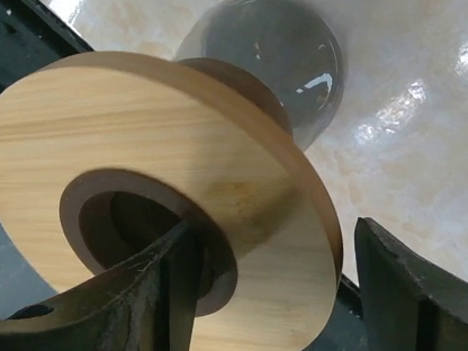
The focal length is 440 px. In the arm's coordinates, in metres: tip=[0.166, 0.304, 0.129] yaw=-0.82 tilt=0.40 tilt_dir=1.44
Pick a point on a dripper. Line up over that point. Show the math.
Dripper: at (241, 80)
Where the gripper would land: (280, 225)
Error right in the picture ≈ -0.025 m
Error up in the picture ≈ 0.035 m
Picture right, in the arm's axes = (cos(yaw), sin(yaw)) = (cos(-0.82), sin(-0.82)) = (0.682, -0.731)
Picture up, in the arm's axes = (-sin(yaw), cos(yaw)) = (0.731, 0.682)
Move = error right × picture right + error up × picture up = -0.025 × (0.682, -0.731) + 0.035 × (0.731, 0.682) = (0.009, 0.042) m
Target = tip + move = (0.166, 0.304) + (0.009, 0.042) = (0.175, 0.346) m
Length of the move = √(0.009² + 0.042²) = 0.043 m
Lined up before the move (within 0.02 m)? 0.043 ≥ 0.02, so no
